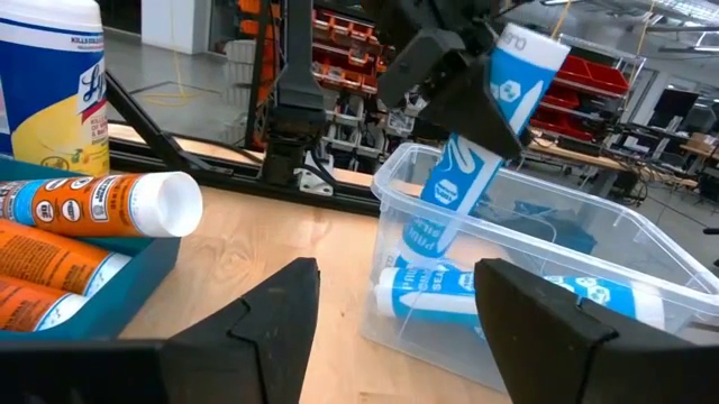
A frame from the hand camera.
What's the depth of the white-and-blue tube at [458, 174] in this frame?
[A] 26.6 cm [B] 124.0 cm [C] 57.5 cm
A

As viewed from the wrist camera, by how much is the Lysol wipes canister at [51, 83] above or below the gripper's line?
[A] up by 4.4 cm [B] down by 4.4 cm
A

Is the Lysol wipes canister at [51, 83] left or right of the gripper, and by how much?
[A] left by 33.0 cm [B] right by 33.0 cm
A

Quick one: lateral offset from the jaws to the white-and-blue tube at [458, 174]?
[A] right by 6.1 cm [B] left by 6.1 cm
A

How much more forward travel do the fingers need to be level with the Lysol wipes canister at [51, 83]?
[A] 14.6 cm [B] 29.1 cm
B

